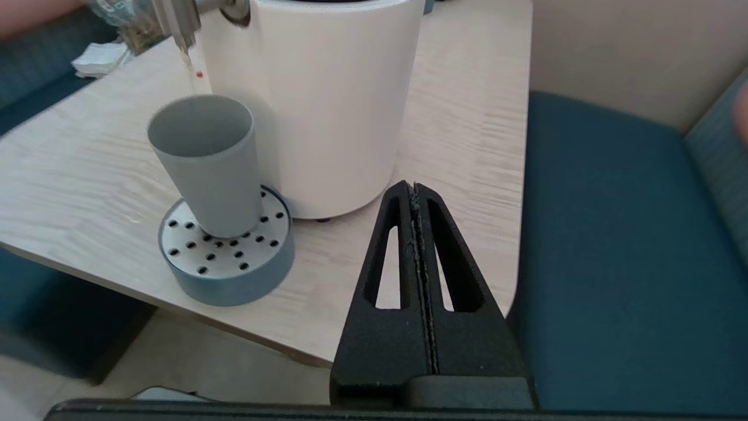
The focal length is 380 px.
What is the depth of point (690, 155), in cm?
106.3
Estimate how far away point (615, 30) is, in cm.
110.0
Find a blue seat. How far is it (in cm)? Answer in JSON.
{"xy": [629, 314], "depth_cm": 72.1}
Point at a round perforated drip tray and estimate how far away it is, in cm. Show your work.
Location: (229, 269)
Edges: (166, 259), (292, 238)
Span in pixels = sqrt((292 - 166)^2 + (259 - 238)^2) = 128 px
Actual span: about 10.9 cm
Depth = focal length * actual span / span in pixels = 380 * 10.9 / 128 = 32.4 cm
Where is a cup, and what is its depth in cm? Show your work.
Location: (201, 127)
Edges: (182, 98), (257, 223)
Span in pixels = sqrt((257 - 182)^2 + (223 - 98)^2) = 146 px
Actual span: about 12.2 cm
Depth = focal length * actual span / span in pixels = 380 * 12.2 / 146 = 31.8 cm
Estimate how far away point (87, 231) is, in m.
0.396
